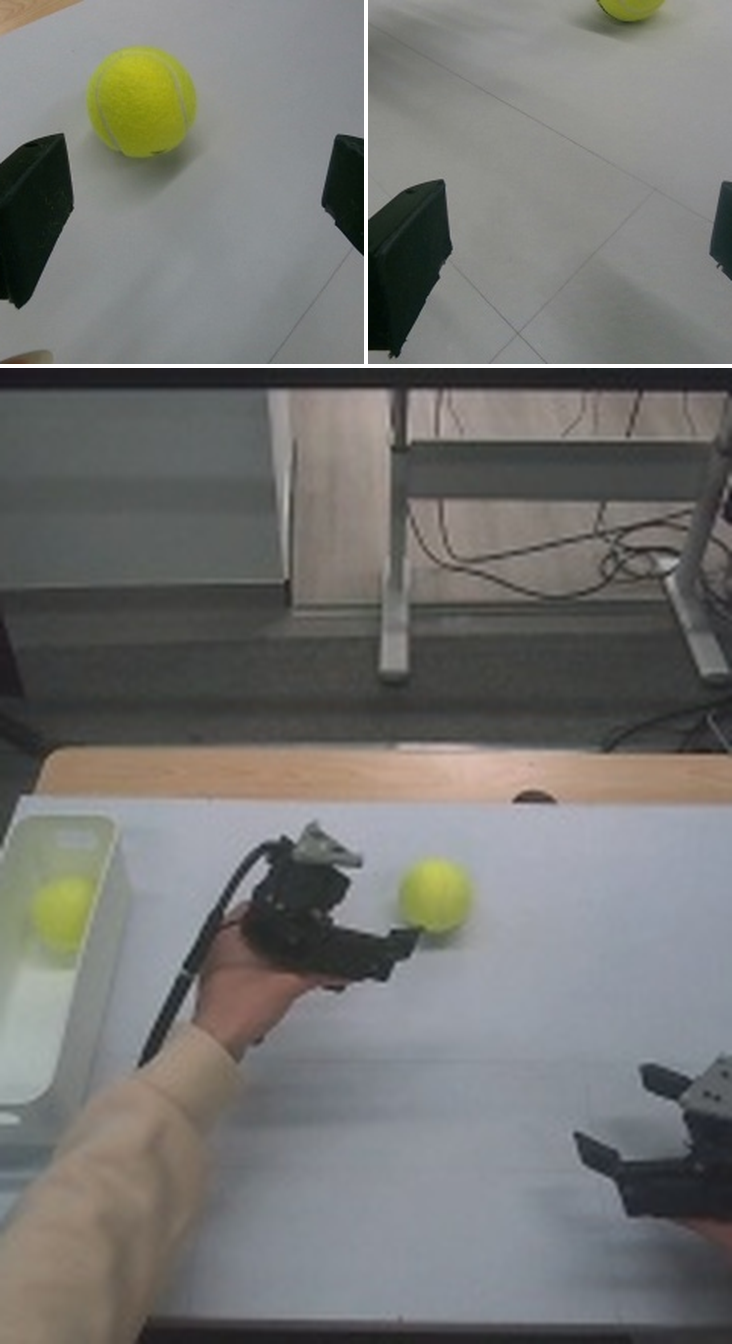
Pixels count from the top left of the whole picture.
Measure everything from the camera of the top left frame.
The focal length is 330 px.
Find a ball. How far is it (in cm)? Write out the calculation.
Position in the image: (141, 100)
Edge pixels: (141, 46), (141, 157)
Size in pixels = 157 − 46 = 111 px
True size ≈ 6.2 cm
Distance from the camera = focal length × true size ÷ size in pixels = 330 × 6.2 ÷ 111 = 18.4 cm
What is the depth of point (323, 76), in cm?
28.7
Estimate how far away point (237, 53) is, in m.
0.29
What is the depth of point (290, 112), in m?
0.26
